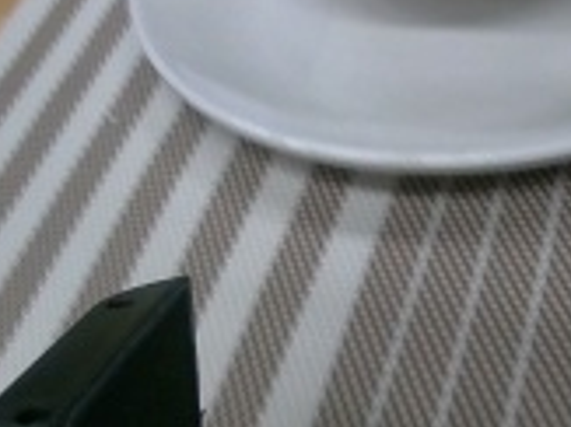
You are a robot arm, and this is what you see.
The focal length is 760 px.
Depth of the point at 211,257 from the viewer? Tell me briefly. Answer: About 18.4 cm from the camera.
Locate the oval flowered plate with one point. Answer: I don't see an oval flowered plate.
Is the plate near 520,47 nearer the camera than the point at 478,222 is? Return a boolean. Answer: false
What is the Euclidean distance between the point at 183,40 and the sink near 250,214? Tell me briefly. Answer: I can't tell, because I don't see any sink.
